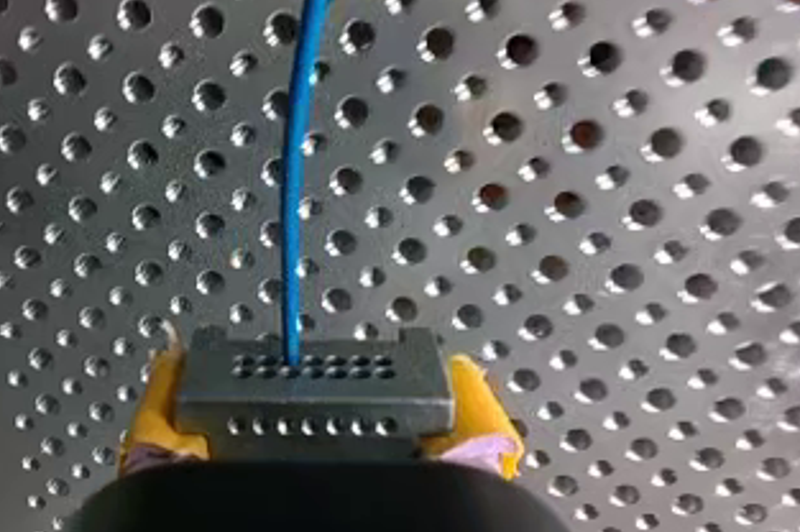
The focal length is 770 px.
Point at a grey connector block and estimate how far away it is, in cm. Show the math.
Position in the image: (346, 407)
Edges: (180, 393), (451, 393)
Apparent span = 451 - 180 = 271 px
True span ≈ 4.0 cm
Depth = focal length * true span / apparent span = 770 * 4.0 / 271 = 11.4 cm
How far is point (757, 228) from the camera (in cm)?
20.6
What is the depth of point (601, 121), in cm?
19.9
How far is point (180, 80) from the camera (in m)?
0.211
